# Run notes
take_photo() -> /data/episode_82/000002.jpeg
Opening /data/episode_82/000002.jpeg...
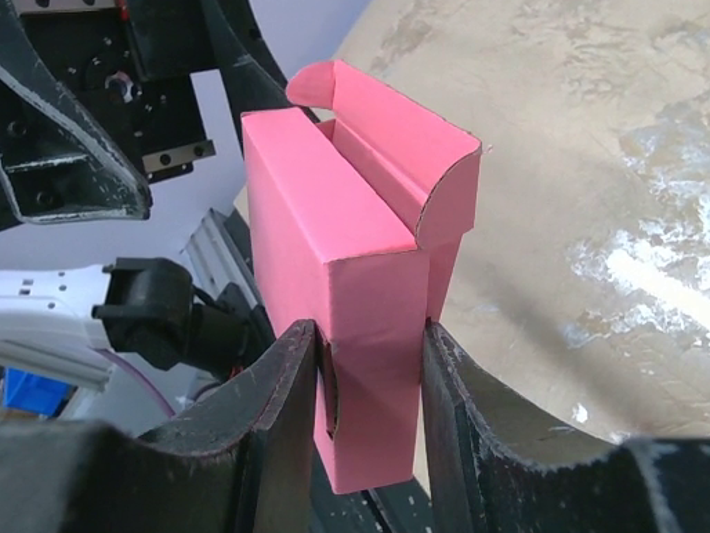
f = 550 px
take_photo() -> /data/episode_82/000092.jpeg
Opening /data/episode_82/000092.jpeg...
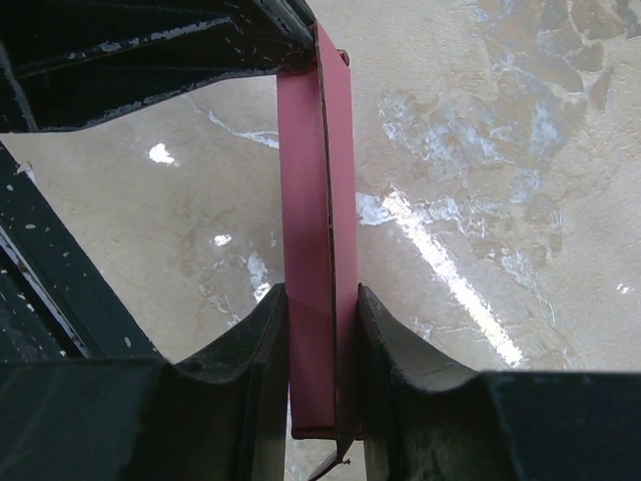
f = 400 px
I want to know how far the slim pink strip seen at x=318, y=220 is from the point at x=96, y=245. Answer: around 16 centimetres
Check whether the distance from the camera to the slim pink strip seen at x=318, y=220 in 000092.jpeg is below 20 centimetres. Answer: yes
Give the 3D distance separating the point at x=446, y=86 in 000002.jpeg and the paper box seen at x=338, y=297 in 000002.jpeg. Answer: around 45 centimetres
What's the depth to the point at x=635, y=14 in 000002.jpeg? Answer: around 39 centimetres
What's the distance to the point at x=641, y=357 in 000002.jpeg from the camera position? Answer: around 29 centimetres
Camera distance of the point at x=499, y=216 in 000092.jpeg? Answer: around 21 centimetres
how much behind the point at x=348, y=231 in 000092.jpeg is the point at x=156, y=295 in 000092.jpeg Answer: around 8 centimetres
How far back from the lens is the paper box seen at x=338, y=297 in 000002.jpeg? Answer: around 12 centimetres
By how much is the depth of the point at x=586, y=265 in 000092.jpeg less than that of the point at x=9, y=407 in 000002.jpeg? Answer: 86 centimetres
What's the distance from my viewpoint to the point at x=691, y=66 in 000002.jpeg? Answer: around 34 centimetres
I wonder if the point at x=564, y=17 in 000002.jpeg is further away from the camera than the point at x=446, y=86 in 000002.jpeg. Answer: no
